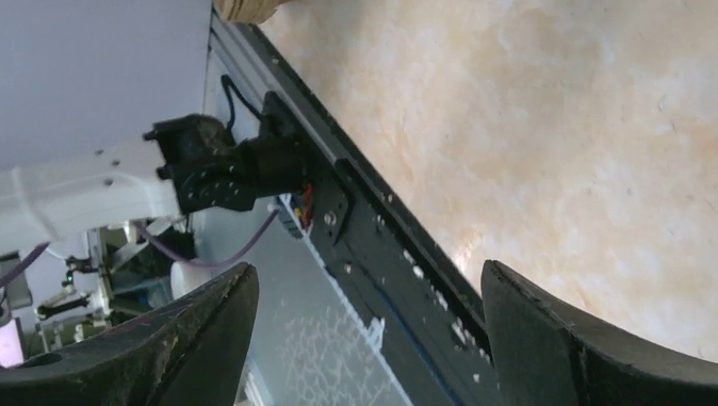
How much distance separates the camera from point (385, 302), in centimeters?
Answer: 43.2 cm
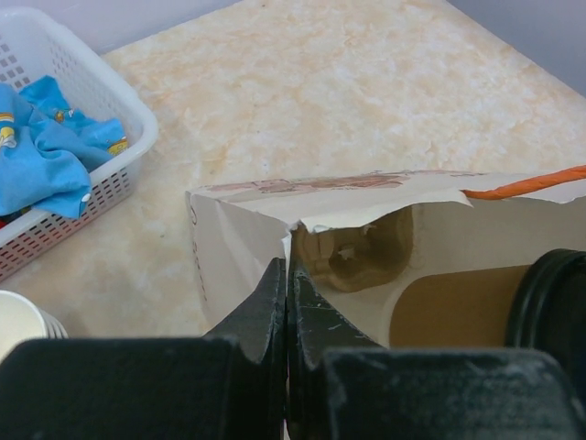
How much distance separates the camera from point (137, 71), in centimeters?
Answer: 55.5 cm
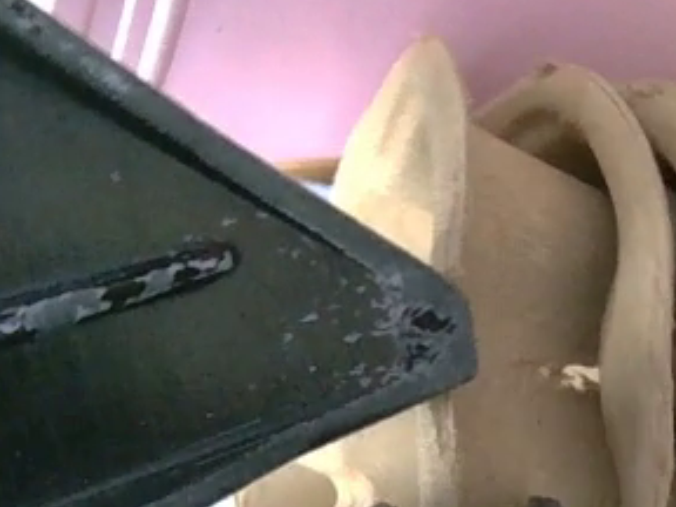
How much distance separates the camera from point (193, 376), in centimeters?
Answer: 10.3 cm
